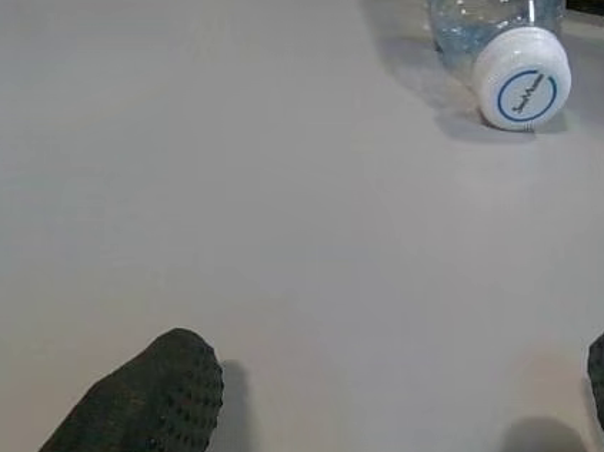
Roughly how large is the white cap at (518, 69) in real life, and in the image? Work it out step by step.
Real size ≈ 3.2 cm
Edges: (505, 31), (538, 124)
Size in the image = √((538 − 505)² + (124 − 31)²) = 99 px
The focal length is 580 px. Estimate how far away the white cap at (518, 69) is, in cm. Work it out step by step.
Distance from the camera = focal length × real size / size in the image = 580 × 3.2 / 99 = 18.7 cm
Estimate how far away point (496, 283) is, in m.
0.133
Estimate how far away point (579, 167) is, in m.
0.175
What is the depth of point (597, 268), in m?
0.140
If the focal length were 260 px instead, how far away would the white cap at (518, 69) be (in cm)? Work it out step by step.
Distance from the camera = focal length × real size / size in the image = 260 × 3.2 / 99 = 8.4 cm
